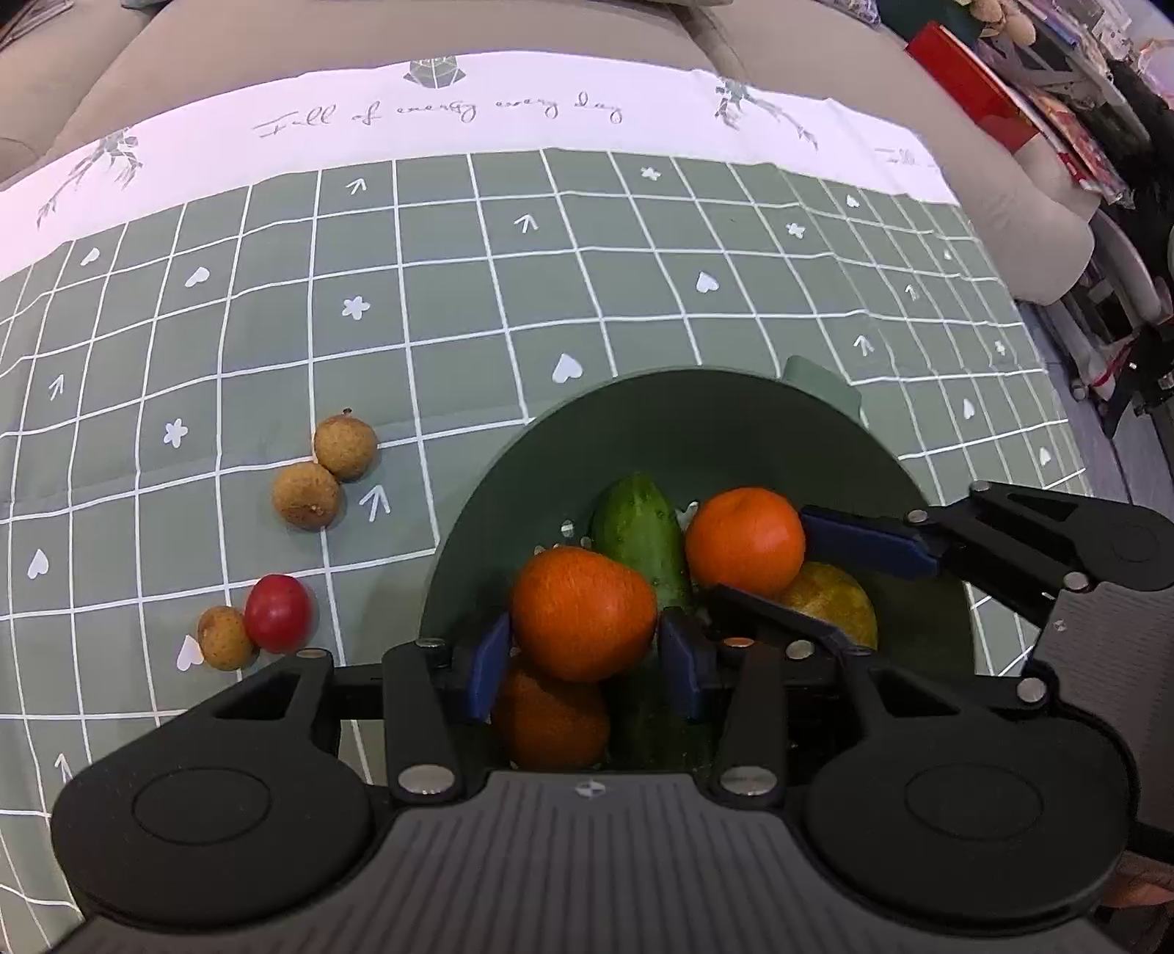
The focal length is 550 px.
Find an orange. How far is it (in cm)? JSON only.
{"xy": [585, 614], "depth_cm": 14.2}
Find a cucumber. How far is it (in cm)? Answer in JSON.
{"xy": [633, 525], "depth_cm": 19.2}
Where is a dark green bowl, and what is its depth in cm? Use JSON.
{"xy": [706, 432], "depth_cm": 19.1}
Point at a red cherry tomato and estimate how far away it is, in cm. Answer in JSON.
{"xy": [279, 610], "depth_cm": 16.9}
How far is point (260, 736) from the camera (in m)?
0.06
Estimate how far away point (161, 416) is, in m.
0.20
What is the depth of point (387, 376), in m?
0.23
